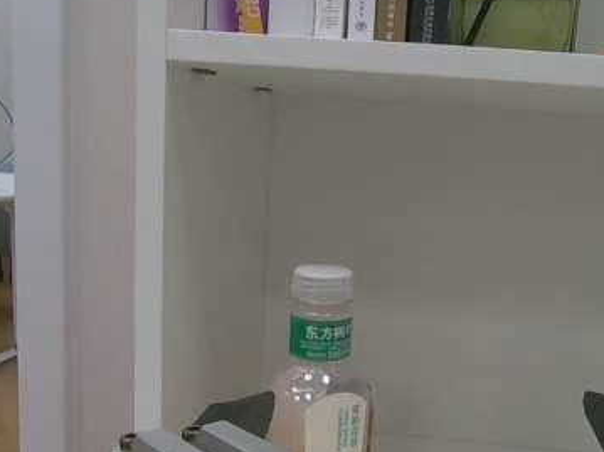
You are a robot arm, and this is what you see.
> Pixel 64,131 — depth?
27.1 in
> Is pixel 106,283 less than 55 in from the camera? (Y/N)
Y
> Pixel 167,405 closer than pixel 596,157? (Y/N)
Y
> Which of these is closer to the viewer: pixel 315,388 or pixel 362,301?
pixel 315,388
